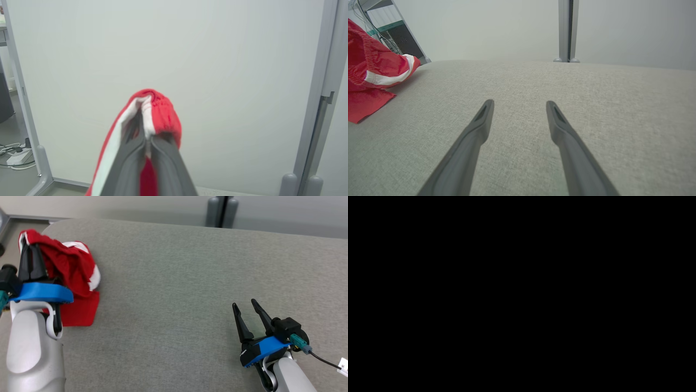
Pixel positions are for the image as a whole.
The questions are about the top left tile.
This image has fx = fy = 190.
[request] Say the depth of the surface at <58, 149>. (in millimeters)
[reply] Roughly 757 millimeters from the viewpoint.
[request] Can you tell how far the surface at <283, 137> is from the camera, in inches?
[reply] I'd say 22.9 inches.
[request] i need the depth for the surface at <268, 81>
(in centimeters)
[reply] I'd estimate 54.1 centimeters.
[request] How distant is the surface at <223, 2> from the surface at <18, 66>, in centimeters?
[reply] Close to 75.4 centimeters.
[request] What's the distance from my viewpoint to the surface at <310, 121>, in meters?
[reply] I'd say 0.557 meters.
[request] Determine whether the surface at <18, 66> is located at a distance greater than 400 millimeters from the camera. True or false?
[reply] True
